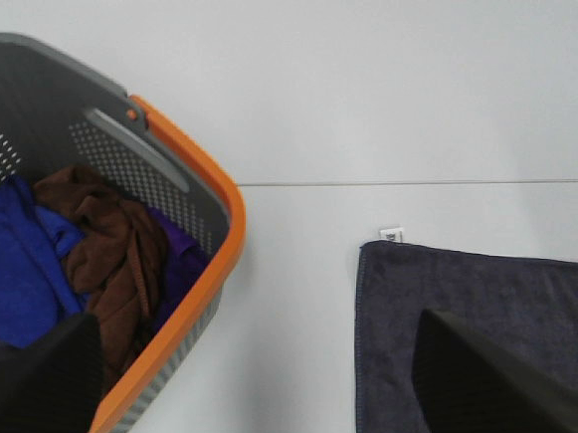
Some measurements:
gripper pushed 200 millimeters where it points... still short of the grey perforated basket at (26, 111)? Yes.
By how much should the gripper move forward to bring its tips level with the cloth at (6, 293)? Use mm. 265 millimeters.
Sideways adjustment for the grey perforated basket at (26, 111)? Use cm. 19.8 centimeters left.
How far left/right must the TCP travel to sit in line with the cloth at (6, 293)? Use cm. 20.6 centimeters left.
